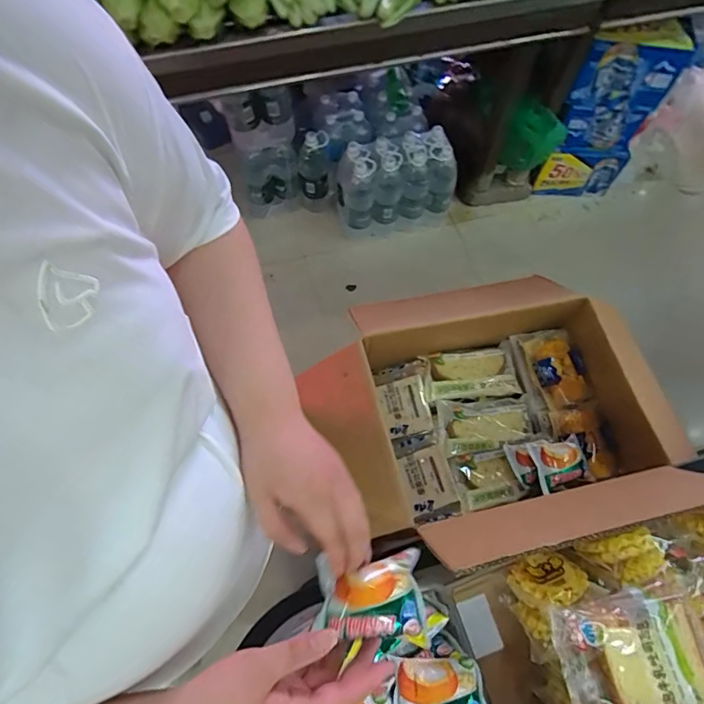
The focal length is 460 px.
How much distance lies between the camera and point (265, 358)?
423mm

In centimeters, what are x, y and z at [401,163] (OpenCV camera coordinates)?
(17.0, -63.9, 157.0)

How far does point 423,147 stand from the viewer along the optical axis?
1.574 meters

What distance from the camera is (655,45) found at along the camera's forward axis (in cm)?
133.7

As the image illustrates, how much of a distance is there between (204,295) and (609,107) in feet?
5.415

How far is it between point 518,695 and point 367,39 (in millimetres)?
1194

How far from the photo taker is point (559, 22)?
109.1cm

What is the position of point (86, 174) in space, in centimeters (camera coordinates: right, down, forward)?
(-13.0, -8.7, 22.9)

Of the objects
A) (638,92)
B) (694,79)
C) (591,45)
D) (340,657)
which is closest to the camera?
(340,657)

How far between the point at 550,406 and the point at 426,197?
109.5 cm

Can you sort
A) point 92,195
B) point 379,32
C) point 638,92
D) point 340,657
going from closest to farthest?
point 92,195 < point 340,657 < point 379,32 < point 638,92

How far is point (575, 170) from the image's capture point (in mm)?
1757

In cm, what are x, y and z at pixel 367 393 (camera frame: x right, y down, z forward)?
(2.5, 6.4, 71.2)

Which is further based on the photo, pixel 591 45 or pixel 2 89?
pixel 591 45

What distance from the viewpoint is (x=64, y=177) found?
8.62 inches

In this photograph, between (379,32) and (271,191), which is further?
(271,191)

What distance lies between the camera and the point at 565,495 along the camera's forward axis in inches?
26.18

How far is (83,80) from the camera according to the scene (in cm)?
22.8

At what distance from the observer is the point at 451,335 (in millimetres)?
827

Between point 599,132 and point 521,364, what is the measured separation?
124.0cm

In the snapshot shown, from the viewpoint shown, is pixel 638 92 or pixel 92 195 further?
pixel 638 92

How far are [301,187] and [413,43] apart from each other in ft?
2.455

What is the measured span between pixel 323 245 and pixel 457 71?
834 millimetres
